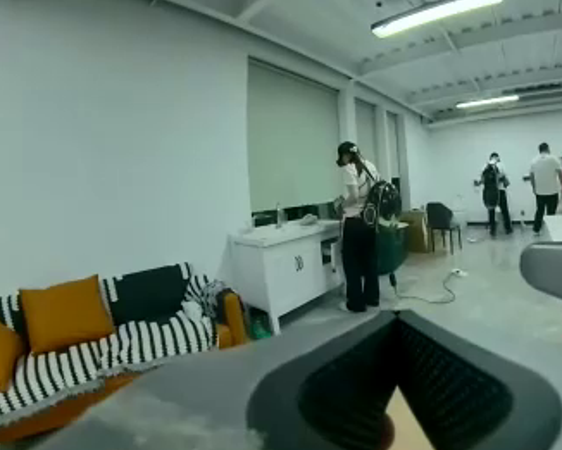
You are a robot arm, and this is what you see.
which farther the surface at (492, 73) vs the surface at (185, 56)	the surface at (492, 73)
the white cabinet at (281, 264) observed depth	216cm
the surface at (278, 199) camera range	292cm
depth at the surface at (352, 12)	199cm
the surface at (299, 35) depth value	245cm
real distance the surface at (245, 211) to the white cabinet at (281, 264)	65cm
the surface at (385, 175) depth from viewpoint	407cm
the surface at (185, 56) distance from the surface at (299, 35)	125cm
